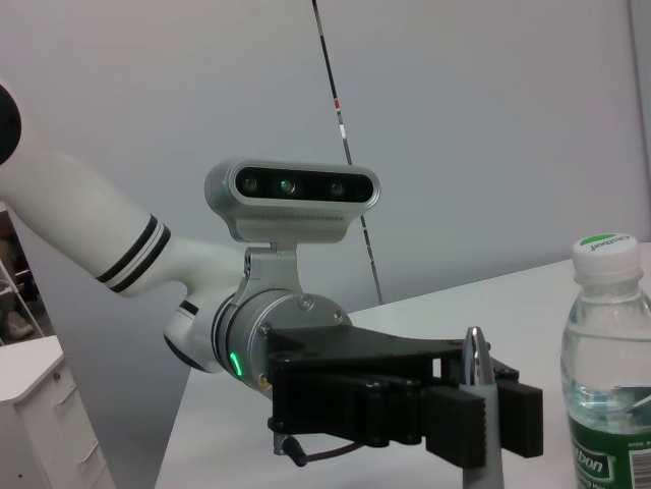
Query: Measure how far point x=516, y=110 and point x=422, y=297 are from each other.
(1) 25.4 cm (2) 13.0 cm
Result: (1) 25.4 cm
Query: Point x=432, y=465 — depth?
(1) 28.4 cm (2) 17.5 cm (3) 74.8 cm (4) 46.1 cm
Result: (4) 46.1 cm
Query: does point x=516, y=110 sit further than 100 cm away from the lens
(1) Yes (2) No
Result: (2) No
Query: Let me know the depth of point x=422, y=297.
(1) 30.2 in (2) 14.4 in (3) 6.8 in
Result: (1) 30.2 in
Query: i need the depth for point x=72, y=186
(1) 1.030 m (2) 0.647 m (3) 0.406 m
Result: (3) 0.406 m
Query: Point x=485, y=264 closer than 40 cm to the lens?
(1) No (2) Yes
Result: (1) No
